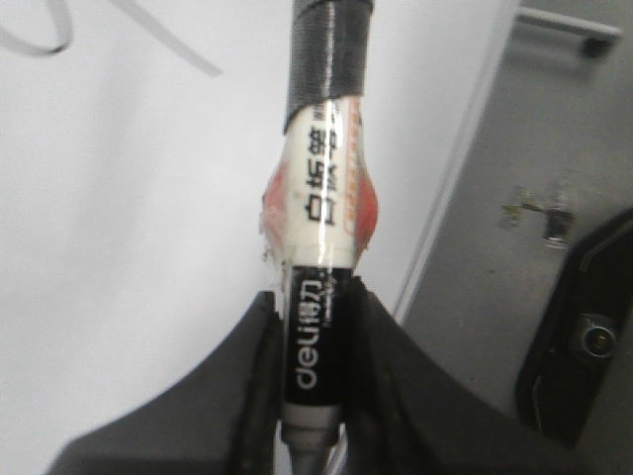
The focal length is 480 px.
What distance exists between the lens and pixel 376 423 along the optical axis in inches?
3.15

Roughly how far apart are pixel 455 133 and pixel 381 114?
0.092m

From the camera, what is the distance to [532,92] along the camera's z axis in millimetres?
1042

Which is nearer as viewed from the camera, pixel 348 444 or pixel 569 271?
pixel 348 444

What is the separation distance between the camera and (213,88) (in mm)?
279

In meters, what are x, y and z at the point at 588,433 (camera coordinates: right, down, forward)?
(0.412, 0.331, 0.741)

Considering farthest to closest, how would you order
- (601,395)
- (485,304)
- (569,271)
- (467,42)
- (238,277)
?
(485,304), (569,271), (601,395), (467,42), (238,277)

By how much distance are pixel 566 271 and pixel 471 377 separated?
287 mm

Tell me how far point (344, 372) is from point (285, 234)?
33 mm

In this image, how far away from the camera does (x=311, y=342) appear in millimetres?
105

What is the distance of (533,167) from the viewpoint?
1.025 meters

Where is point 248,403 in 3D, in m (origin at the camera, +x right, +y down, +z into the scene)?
(-0.010, 0.028, 0.072)

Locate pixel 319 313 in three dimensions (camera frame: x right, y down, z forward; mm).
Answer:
(1, 21, 105)

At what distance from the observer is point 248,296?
12.96 inches

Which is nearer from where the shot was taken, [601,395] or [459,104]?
[459,104]

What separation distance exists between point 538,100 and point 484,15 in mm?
714

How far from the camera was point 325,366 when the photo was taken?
10.5 centimetres

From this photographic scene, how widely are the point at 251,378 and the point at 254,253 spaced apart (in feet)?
0.806

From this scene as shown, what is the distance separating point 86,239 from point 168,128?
75mm

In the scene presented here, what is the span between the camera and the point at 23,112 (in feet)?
0.792

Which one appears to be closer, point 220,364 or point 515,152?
point 220,364

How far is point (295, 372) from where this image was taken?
0.105 m

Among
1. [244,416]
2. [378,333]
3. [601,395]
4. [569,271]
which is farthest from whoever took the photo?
[569,271]
